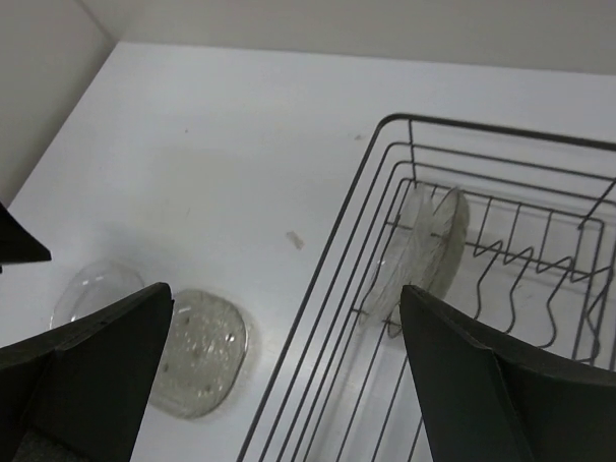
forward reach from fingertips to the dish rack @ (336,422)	4.0 centimetres
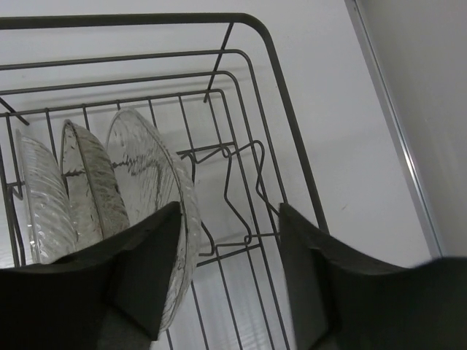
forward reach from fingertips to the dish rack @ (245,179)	11.8 centimetres
